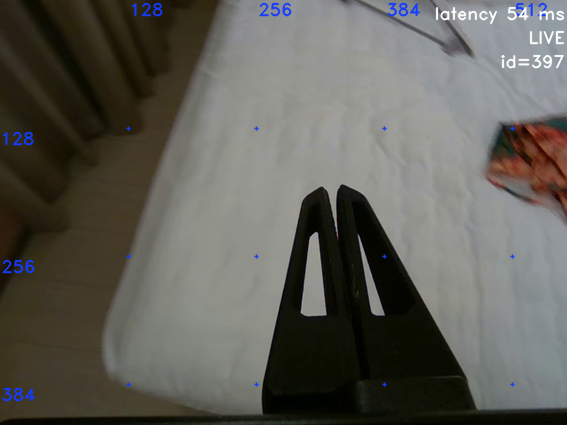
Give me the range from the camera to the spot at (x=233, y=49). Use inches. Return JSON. {"estimate_in": 36.5}
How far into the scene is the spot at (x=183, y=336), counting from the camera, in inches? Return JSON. {"estimate_in": 23.3}
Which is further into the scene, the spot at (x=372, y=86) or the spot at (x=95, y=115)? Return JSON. {"estimate": "spot at (x=95, y=115)"}
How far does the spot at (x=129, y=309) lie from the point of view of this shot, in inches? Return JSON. {"estimate_in": 24.2}
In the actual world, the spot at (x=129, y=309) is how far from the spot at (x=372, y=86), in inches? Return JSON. {"estimate_in": 26.8}
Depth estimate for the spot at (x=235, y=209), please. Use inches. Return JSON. {"estimate_in": 27.9}
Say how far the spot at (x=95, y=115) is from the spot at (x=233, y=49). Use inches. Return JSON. {"estimate_in": 33.4}
